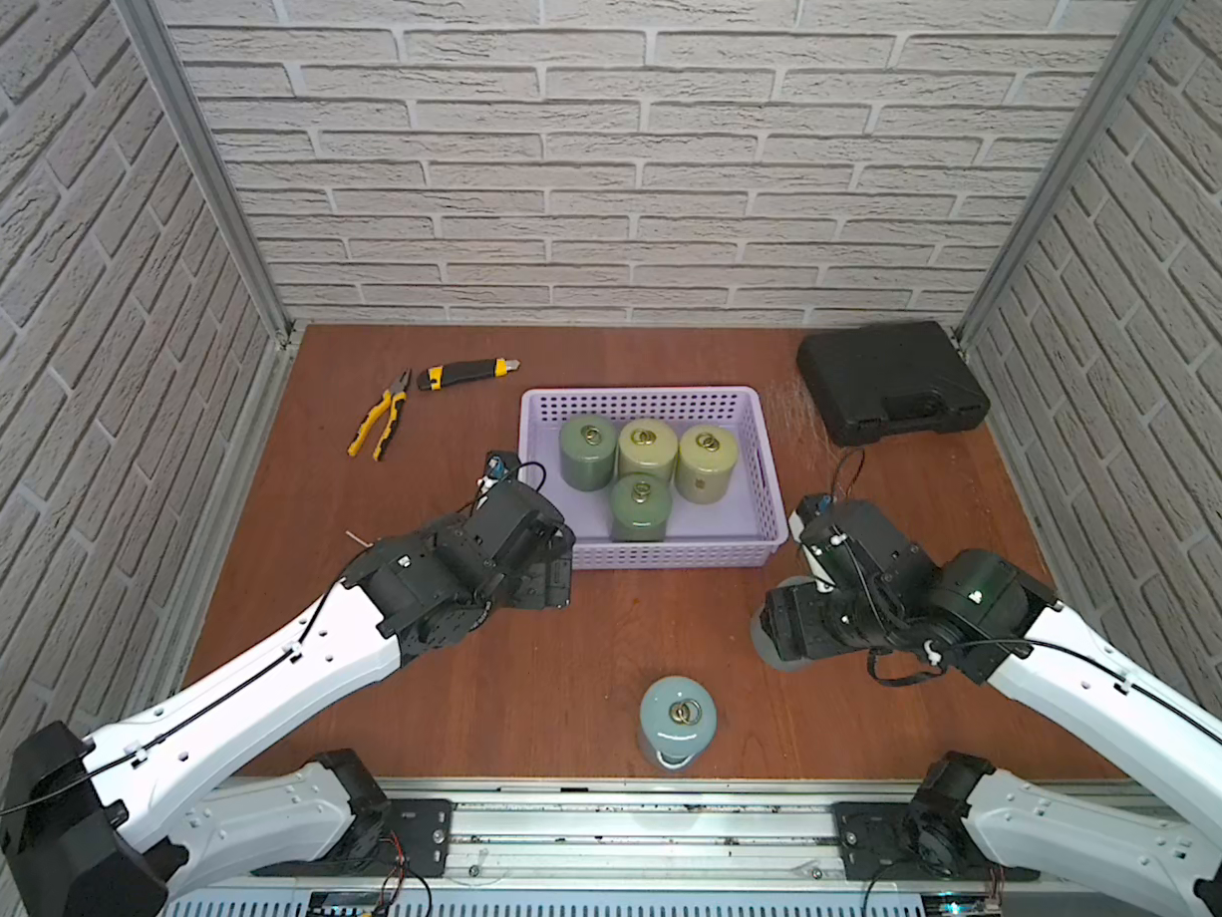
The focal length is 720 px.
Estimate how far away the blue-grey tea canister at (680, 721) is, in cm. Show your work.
Endpoints: (641, 721), (719, 721)
Physical size ≈ 8.1 cm
Size in the image = 719 − 641 = 78 px
Depth = focal length × physical size / size in the image = 720 × 8.1 / 78 = 74.8 cm
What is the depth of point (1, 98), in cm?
66.6
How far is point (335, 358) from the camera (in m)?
1.197
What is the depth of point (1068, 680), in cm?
46.6
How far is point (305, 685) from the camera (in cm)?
46.1
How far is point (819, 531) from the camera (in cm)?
58.0
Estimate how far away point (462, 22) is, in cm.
87.4
